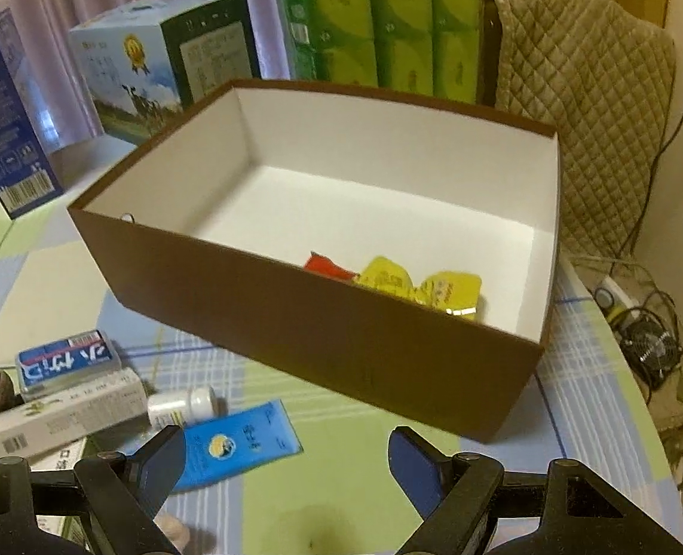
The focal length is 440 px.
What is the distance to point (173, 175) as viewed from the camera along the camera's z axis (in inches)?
16.01

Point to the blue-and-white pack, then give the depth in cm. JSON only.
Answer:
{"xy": [68, 362], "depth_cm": 29.1}

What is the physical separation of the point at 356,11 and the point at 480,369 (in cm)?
41.3

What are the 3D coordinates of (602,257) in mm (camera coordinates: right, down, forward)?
(536, -54, 805)

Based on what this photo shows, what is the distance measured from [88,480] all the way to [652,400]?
816 mm

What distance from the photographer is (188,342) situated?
35.3cm

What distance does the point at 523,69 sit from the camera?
0.603 m

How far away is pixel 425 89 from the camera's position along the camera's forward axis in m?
0.547

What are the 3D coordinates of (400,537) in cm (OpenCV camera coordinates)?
(4.0, 15.7, 23.9)

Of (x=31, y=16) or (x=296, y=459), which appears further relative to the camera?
(x=31, y=16)

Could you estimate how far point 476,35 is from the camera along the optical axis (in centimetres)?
52.5

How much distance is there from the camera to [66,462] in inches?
9.41

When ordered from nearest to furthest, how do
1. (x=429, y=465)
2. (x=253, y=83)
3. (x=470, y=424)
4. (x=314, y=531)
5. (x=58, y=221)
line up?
(x=429, y=465) < (x=314, y=531) < (x=470, y=424) < (x=253, y=83) < (x=58, y=221)

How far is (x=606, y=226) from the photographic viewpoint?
2.648 feet

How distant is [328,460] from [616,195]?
0.796 meters

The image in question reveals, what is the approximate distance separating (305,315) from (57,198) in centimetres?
48.1

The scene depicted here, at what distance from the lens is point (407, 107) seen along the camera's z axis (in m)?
0.397

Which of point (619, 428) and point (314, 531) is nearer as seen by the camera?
point (314, 531)
